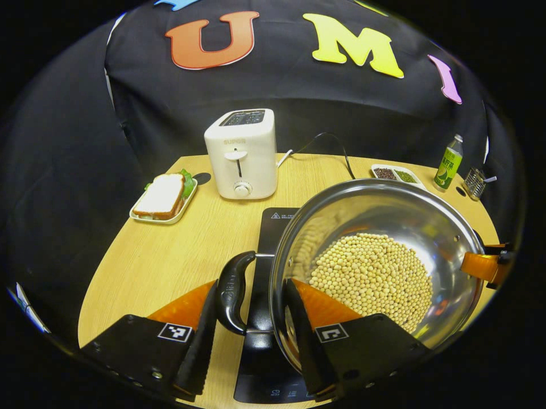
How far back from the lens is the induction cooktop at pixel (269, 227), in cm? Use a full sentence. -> The depth of the induction cooktop at pixel (269, 227) is 25.0 centimetres.
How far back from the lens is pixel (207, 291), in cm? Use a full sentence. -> The depth of pixel (207, 291) is 11.1 centimetres.
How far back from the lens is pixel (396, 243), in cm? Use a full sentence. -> The depth of pixel (396, 243) is 20.1 centimetres.
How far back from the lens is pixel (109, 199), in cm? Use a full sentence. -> The depth of pixel (109, 199) is 43.7 centimetres.
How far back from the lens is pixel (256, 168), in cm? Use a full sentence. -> The depth of pixel (256, 168) is 30.1 centimetres.
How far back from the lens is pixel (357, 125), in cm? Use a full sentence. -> The depth of pixel (357, 125) is 49.0 centimetres.
